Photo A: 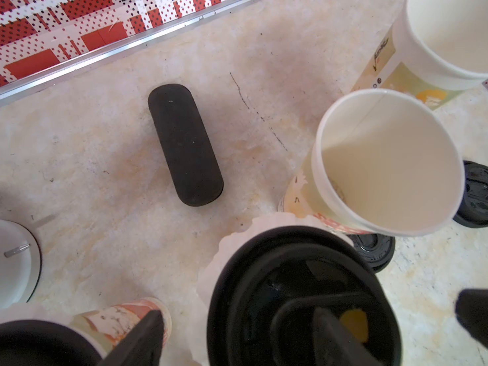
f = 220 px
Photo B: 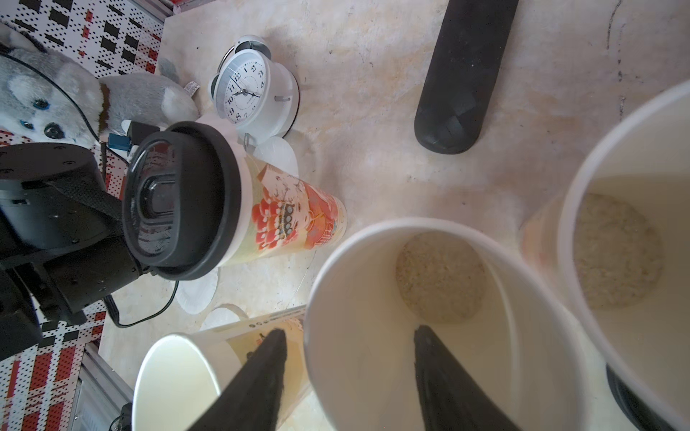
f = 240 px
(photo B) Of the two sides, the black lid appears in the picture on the left.
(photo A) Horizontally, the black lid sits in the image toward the right.
